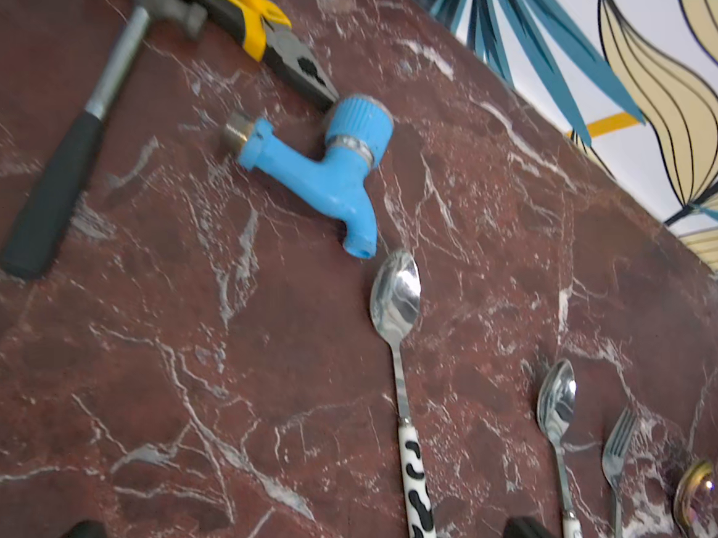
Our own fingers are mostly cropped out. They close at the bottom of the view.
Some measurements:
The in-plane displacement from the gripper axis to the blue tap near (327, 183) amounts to 14 millimeters to the right and 36 millimeters up.
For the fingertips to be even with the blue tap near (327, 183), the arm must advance 182 millimeters.
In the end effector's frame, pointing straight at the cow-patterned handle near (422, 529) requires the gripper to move down.
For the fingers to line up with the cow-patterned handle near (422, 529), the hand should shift 65 millimeters to the right.
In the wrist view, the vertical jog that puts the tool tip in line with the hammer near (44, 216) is 35 millimeters up.
